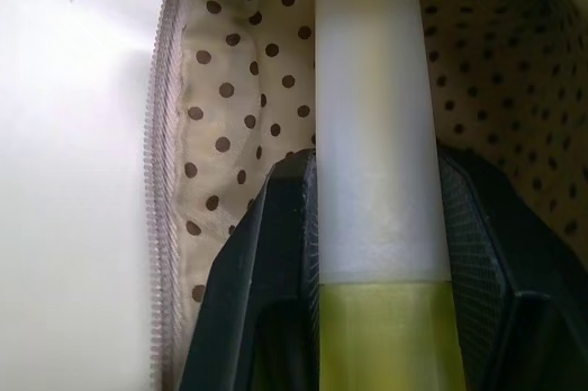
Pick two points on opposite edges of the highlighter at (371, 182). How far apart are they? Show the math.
True span ≈ 2.3 cm
Edges: (319, 183), (440, 181)
Span in the image = √((440 − 319)² + (183 − 181)²) = 121 px
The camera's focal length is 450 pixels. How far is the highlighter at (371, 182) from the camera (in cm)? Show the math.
Depth = focal length × true span ÷ span in the image = 450 × 2.3 ÷ 121 = 8.6 cm
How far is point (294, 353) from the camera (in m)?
0.062
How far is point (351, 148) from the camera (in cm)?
8.5
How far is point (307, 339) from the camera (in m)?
0.062
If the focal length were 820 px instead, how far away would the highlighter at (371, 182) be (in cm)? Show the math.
Depth = focal length × true span ÷ span in the image = 820 × 2.3 ÷ 121 = 15.6 cm
